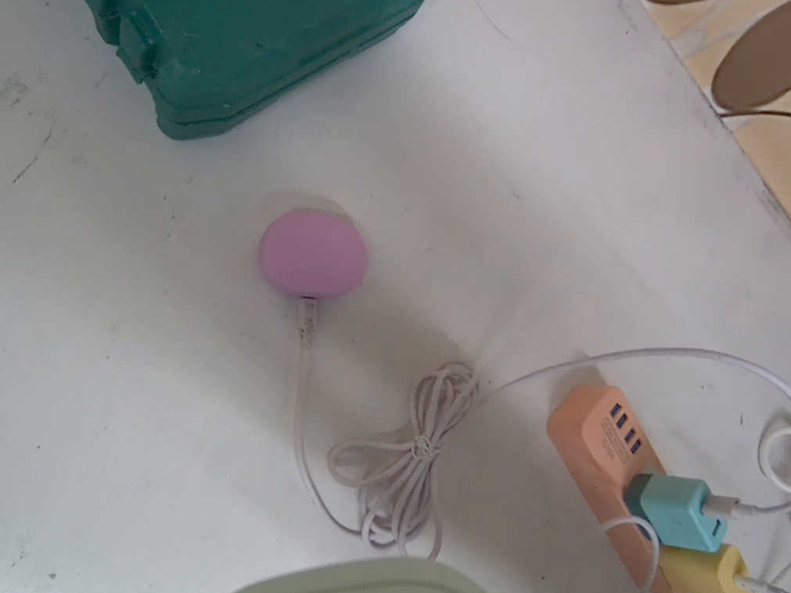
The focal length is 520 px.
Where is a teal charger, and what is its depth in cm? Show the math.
Location: (666, 499)
Edge pixels: (669, 546), (680, 476)
Size in the image = sqrt((680 - 669)^2 + (546 - 476)^2) = 71 px
Actual size ≈ 4.5 cm
Depth = focal length * actual size / size in the image = 520 * 4.5 / 71 = 33.0 cm
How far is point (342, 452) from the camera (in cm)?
30.4
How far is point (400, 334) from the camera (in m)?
0.326
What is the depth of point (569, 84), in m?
0.408
